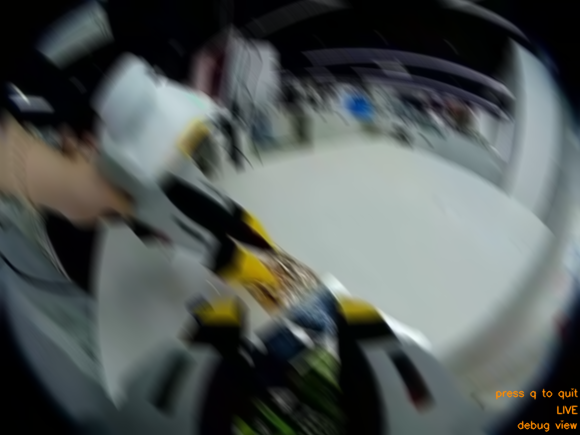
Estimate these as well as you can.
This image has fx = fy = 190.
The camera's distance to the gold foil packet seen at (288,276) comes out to 0.192 meters.
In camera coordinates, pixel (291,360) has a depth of 0.117 meters.
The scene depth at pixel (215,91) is 0.403 meters.
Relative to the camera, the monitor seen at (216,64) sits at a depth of 0.380 meters.
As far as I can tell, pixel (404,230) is 0.248 meters from the camera.
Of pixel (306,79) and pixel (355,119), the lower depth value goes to pixel (355,119).
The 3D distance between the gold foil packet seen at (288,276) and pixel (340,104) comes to 2.831 meters.
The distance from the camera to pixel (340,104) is 2.336 meters.
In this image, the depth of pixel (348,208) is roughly 0.298 meters.
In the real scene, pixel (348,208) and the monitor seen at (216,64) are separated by 0.519 meters, point to point.
